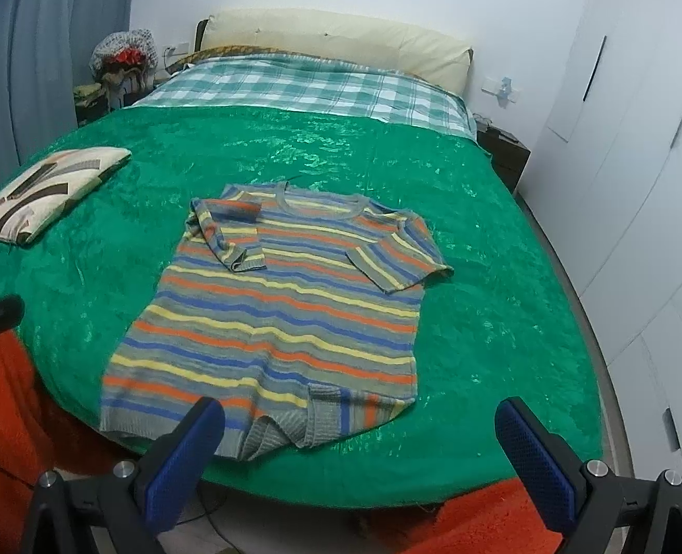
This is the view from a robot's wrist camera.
whats closer to the camera point 459,132 or point 323,200
Point 323,200

How much more distant from the viewpoint is point 410,250 than point 435,331 (cm)? A rough figure will do.
12 cm

Now determine: point 586,198 or point 129,340, which is farther from the camera?
Point 586,198

From this vantage point, how far off is point 89,340 (cm)? A rough figure will do.
32 cm

What's the 3D distance point 459,132 to point 586,198 (cm)? A rough figure will do.
74 cm

